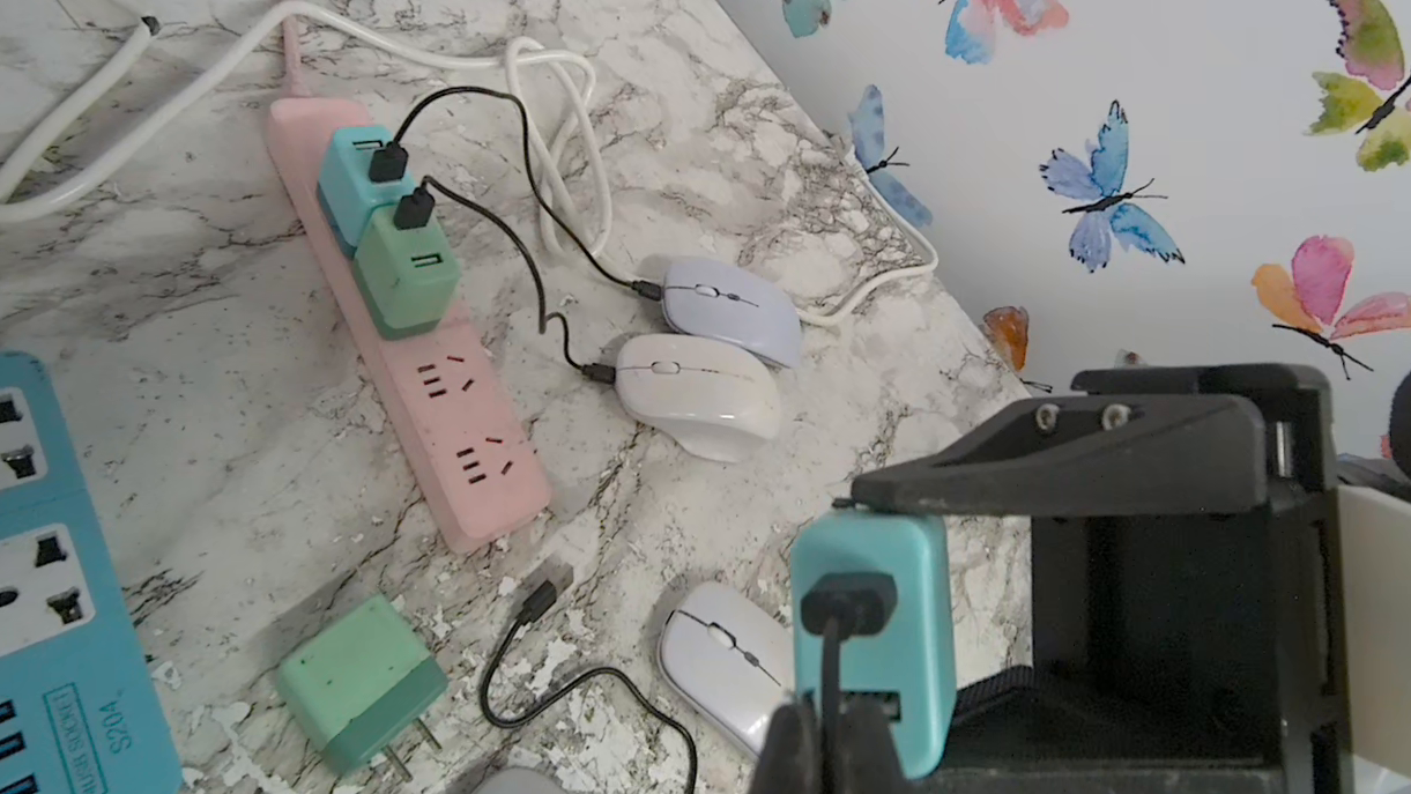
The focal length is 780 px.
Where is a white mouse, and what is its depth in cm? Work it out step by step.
Location: (696, 387)
Edges: (616, 372), (781, 419)
Span in the image = √((781 − 616)² + (419 − 372)²) = 172 px
Physical span ≈ 10.6 cm
Distance from the camera = focal length × physical span ÷ span in the image = 780 × 10.6 ÷ 172 = 48.1 cm
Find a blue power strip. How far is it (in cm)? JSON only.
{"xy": [49, 749], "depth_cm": 23.1}
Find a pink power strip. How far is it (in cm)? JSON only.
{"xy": [448, 407], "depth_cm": 35.8}
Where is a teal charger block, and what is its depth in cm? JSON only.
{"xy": [896, 667], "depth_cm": 13.3}
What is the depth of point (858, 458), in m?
0.549
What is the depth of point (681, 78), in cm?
64.6
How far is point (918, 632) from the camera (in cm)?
13.3
